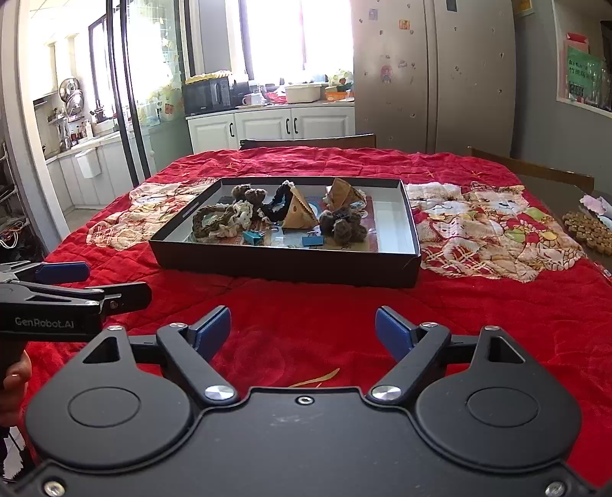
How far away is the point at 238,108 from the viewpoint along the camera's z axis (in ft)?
6.338

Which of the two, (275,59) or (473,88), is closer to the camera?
(473,88)

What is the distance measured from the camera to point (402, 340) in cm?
10.2

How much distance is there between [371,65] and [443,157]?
910 mm

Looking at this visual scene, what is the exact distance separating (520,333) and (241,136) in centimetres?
212.4

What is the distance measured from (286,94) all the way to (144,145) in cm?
113.2

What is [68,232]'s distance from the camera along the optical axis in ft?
3.812

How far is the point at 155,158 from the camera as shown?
199.8cm

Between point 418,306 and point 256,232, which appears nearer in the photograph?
point 418,306

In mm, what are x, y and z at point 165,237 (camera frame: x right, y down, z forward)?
(-191, -5, 358)

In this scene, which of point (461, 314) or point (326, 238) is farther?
point (326, 238)

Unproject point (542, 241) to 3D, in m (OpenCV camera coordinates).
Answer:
(0.354, 0.001, 0.315)

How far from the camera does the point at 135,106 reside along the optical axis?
1597 mm

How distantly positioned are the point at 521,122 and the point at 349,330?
1.634 meters

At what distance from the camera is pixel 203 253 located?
313 mm

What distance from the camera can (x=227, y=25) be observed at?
1.879m

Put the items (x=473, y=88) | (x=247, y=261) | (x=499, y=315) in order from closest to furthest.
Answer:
(x=499, y=315)
(x=247, y=261)
(x=473, y=88)

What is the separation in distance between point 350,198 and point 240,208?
15.6cm

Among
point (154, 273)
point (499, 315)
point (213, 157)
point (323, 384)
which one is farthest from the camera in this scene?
point (213, 157)

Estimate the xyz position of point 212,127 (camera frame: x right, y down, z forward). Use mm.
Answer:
(-719, -889, 2032)

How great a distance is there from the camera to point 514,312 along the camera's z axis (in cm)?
22.6

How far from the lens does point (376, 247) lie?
337 millimetres

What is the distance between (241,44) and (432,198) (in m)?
2.408
